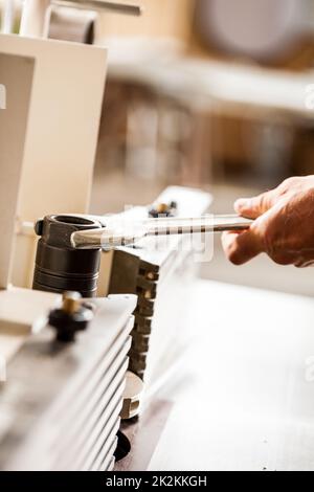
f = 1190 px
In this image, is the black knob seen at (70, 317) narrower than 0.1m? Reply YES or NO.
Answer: YES
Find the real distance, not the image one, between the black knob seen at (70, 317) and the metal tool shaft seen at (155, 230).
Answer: 0.4m
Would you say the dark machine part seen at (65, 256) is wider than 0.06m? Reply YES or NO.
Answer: YES
